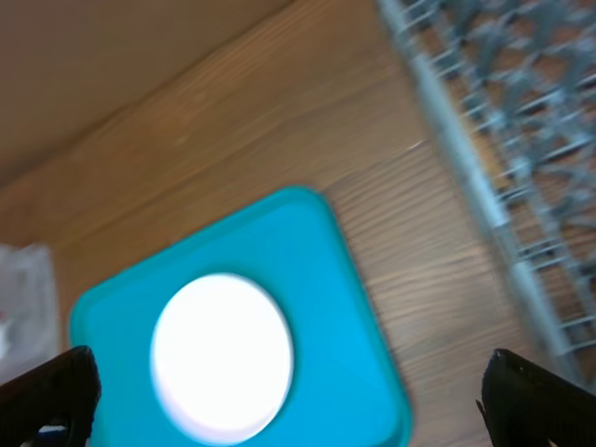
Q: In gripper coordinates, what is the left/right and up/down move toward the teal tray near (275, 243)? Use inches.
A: 0.8 in left / 6.0 in down
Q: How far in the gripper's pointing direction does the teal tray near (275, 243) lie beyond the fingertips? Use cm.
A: 35.5 cm
